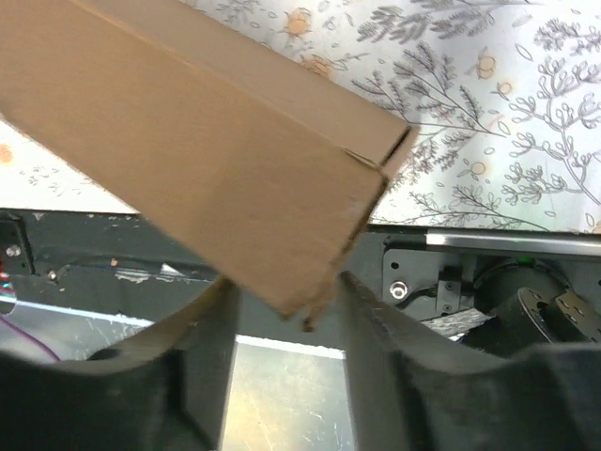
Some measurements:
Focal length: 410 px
Input: How much distance separates the camera from the spot at pixel <486, 286> in mm? Tell me briefly.
Output: Close to 287mm.
Input: Estimate how far from the lens the spot at pixel <579, 106> is. Measure in mm. Tell me briefly.
Output: It's about 262mm away.
Input: What's the spatial distance between the spot at pixel <579, 106> and the spot at pixel <38, 166> in mm? Tell me briefly.
Output: Just about 485mm.
Input: How far back from the lens is the spot at pixel <38, 166> in mm? Tell me briefly.
Output: Maybe 423mm.
Input: Taking 400mm as the threshold, is the spot at pixel <513, 298> beyond it from the camera?
Output: No.
Input: Next, the distance between the spot at pixel <304, 25> and the spot at pixel <486, 286>. Measure in mm. Tell me briefly.
Output: It's about 228mm.
Input: how far is the spot at pixel <513, 298> from the spot at pixel <463, 322> in real life
Measure in mm. Tell me briefly.
Output: Just about 125mm.
Input: Given the spot at pixel <463, 322> and the spot at pixel <490, 338>, return the one closer to the camera. Tell me briefly.
Output: Closer: the spot at pixel <490, 338>
